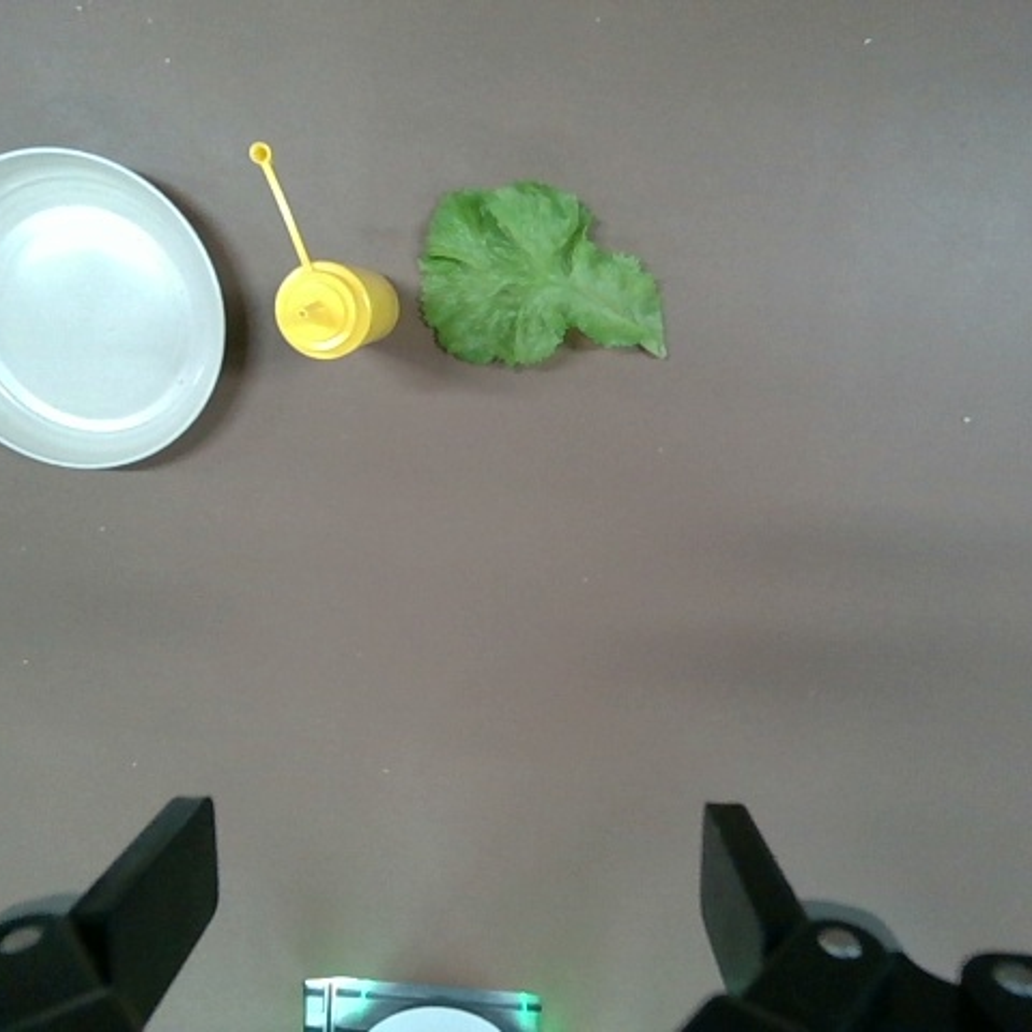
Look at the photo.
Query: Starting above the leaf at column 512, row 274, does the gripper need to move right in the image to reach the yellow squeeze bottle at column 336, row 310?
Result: no
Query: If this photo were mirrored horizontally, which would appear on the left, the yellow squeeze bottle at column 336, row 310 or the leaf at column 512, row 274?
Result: the leaf
